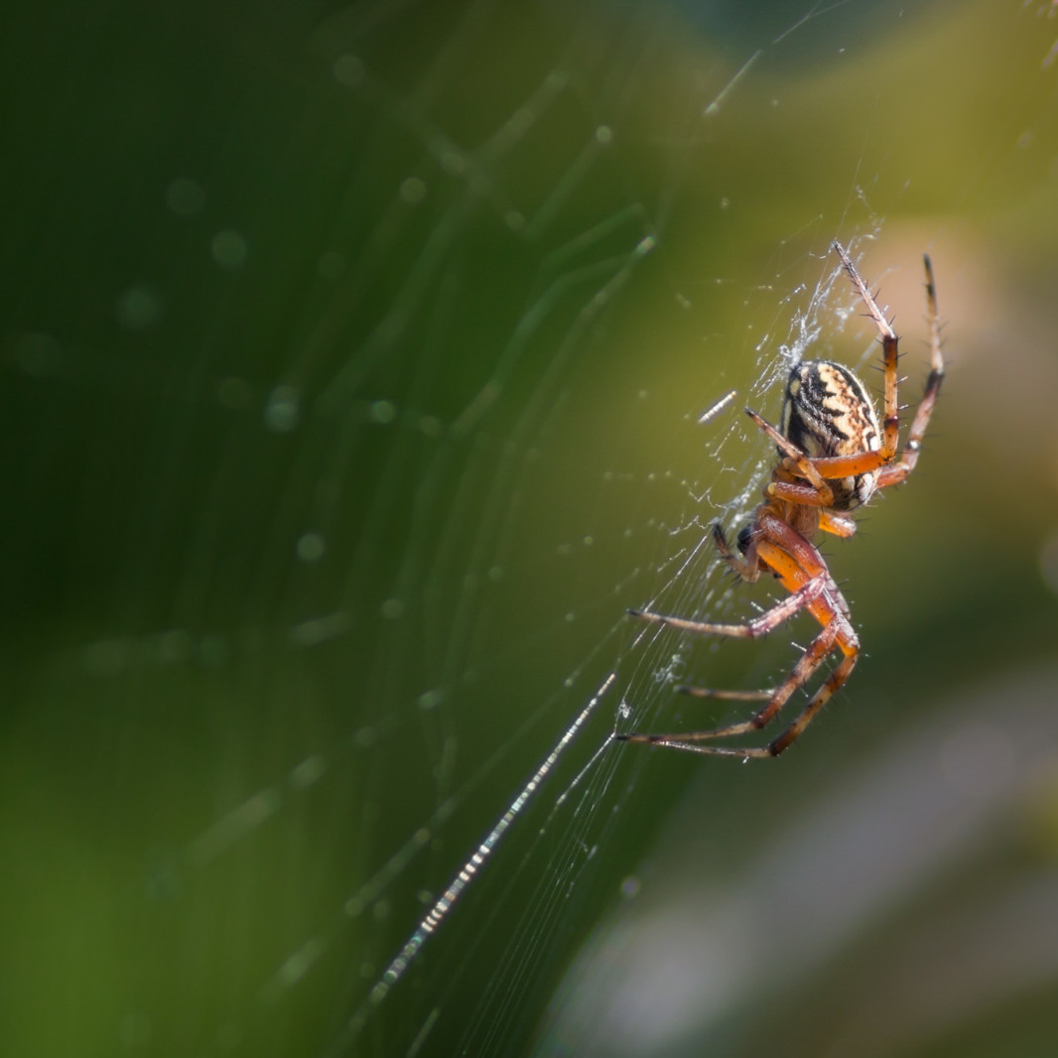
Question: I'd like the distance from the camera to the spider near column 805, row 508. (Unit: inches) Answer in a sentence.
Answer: I'd say 2.6 in.

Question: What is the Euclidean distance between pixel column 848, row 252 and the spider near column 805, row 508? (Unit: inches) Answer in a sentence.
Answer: They're about 0.4 in apart.

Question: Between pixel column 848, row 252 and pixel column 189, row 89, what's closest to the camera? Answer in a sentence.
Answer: That's pixel column 189, row 89.

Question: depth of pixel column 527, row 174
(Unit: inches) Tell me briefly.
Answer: 1.9 in from the camera.

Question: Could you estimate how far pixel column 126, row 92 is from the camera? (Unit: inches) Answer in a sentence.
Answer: I'd estimate 1.5 in.

